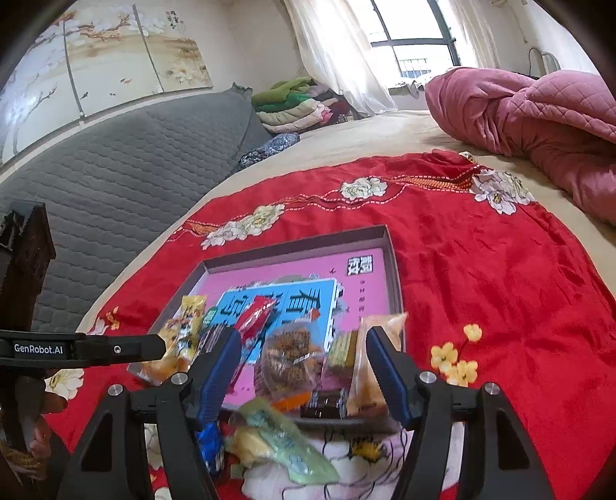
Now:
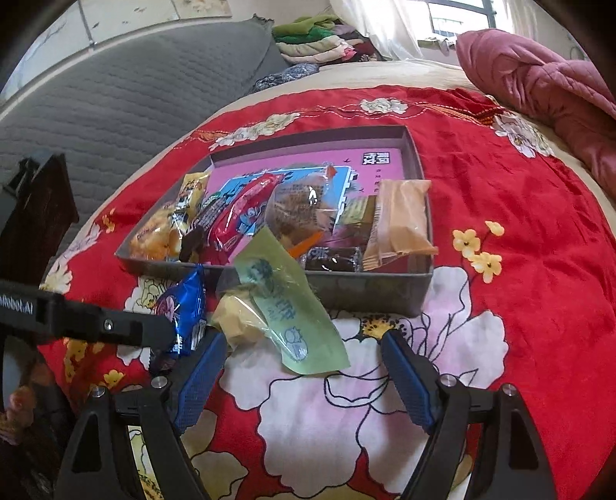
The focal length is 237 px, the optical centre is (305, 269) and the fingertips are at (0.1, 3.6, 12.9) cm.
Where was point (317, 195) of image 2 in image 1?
[305, 341]
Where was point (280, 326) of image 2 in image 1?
[284, 452]
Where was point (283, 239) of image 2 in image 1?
[278, 390]
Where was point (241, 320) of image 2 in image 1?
[252, 453]
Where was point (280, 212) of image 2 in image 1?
[273, 365]
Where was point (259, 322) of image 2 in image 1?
[268, 451]
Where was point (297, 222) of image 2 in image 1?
[289, 376]
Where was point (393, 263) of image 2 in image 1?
[371, 410]
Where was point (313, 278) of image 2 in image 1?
[305, 424]
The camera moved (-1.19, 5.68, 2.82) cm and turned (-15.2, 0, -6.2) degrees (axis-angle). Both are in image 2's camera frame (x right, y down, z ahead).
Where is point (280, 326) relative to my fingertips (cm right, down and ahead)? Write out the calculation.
Same point in image 1: (284, 452)
Lens distortion: too large to triangulate
Depth ≈ 12.2 cm
Right of the camera = (x - centre x) · depth / focal length = (280 - 305) · 12.2 / 237 = -1.3 cm
Down from the camera = (y - centre y) · depth / focal length = (326 - 269) · 12.2 / 237 = 2.9 cm
From the fingertips = (right, down, depth) - fingertips = (-1.3, 2.9, 12.2) - (0.1, 3.6, 12.9) = (-1.4, -0.7, -0.7) cm
Between the fingers? yes
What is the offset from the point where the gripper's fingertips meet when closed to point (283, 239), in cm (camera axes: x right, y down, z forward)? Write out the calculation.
Same point in image 1: (278, 390)
Lens distortion: too large to triangulate
Depth ≈ 14.1 cm
Right of the camera = (x - centre x) · depth / focal length = (283 - 305) · 14.1 / 237 = -1.3 cm
Down from the camera = (y - centre y) · depth / focal length = (239 - 269) · 14.1 / 237 = -1.8 cm
From the fingertips = (right, down, depth) - fingertips = (-1.3, -1.8, 14.1) - (0.1, 3.6, 12.9) = (-1.4, -5.4, 1.2) cm
Between the fingers? no
